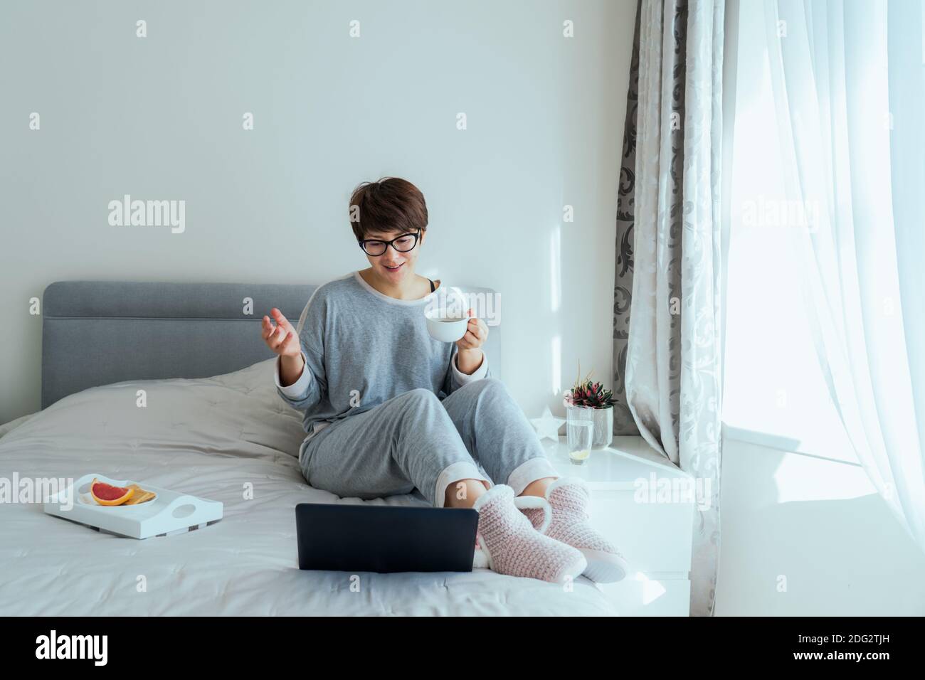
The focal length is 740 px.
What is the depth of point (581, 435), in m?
2.268
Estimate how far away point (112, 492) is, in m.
1.535
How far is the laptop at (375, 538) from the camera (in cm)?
122.3
